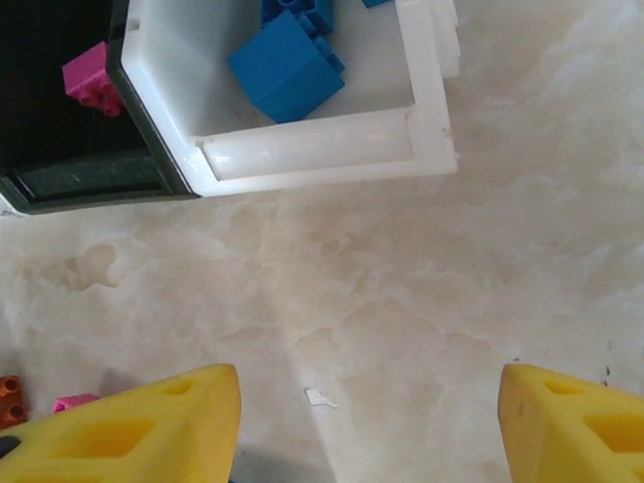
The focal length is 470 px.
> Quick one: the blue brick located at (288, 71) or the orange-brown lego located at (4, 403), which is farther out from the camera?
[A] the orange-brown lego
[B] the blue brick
A
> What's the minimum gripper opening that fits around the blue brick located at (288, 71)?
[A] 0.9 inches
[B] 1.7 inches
B
